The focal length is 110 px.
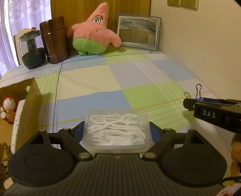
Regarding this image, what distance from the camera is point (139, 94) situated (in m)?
0.273

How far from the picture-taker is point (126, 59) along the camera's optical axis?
41.3 centimetres

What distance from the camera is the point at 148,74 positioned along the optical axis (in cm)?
34.0

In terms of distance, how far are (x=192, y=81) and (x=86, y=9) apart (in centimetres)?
53.3

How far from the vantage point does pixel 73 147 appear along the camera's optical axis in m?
0.067

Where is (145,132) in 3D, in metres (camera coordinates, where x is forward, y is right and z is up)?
(0.127, 0.034, -0.044)

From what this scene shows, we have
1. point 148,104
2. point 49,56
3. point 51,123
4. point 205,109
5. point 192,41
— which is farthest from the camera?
point 49,56

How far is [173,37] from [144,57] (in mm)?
174

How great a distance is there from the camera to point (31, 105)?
0.190 meters

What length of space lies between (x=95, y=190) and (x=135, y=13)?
23.19 inches

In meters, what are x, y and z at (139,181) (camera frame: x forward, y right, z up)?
(0.040, 0.010, -0.040)

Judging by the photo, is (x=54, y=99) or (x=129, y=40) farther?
(x=129, y=40)

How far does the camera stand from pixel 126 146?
0.116m

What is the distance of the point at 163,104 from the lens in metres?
0.248

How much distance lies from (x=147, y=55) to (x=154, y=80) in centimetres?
19.0

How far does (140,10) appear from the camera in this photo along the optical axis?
1.498ft

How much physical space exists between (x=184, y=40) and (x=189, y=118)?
0.320 m

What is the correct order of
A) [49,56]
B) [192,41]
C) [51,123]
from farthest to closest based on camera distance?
[49,56] > [192,41] > [51,123]

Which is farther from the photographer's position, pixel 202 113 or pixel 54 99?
pixel 54 99

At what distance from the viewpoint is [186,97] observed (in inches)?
10.43

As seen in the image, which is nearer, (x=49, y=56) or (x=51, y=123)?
(x=51, y=123)

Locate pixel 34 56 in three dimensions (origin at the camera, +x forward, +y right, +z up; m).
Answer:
(0.356, -0.349, 0.167)

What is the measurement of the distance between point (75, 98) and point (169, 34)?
0.469m
